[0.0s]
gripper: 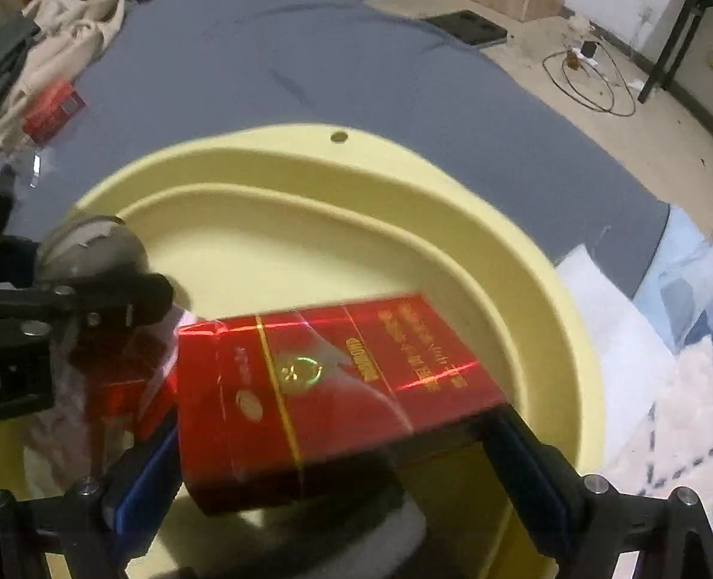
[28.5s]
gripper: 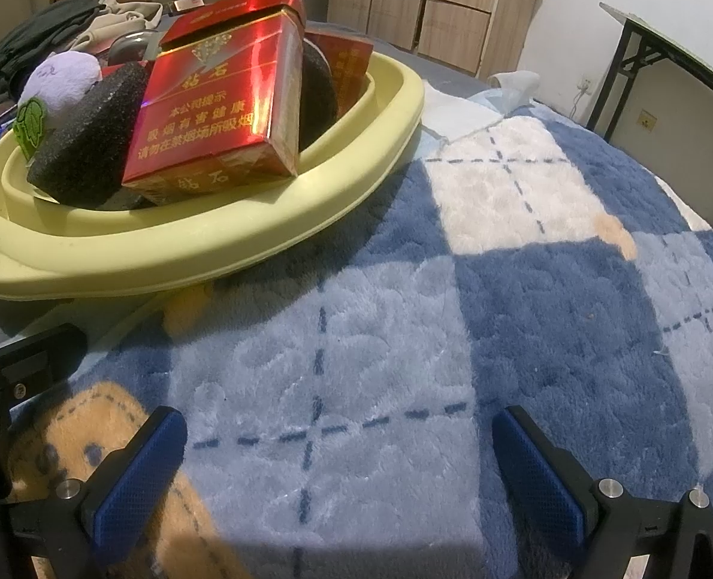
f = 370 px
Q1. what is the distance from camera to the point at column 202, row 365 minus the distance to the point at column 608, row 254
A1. about -6.2 cm

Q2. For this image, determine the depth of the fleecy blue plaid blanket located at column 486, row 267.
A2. about 18.8 cm

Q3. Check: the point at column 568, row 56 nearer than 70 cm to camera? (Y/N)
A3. N

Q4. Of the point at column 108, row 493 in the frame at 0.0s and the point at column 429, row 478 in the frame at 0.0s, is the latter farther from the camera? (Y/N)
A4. Y

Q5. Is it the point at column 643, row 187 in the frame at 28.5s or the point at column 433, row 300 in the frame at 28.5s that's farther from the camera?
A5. the point at column 643, row 187 in the frame at 28.5s

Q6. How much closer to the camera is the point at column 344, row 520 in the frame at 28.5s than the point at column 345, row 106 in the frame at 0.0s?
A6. 9.6 cm

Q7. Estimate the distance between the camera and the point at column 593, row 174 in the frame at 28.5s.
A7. about 26.1 cm

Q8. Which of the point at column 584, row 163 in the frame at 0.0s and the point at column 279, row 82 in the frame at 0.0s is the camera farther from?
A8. the point at column 279, row 82 in the frame at 0.0s

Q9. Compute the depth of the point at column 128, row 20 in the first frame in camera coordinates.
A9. about 29.9 cm

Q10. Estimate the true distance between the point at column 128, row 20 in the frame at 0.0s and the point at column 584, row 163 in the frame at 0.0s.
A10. about 47.7 cm

